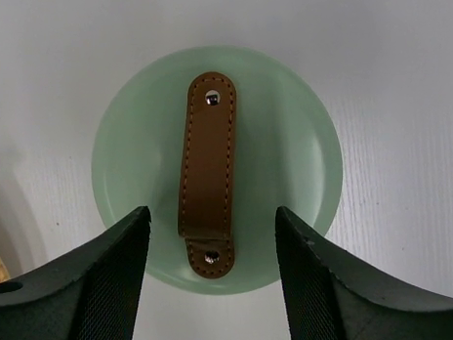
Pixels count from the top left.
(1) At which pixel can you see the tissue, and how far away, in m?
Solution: I don't see a tissue.
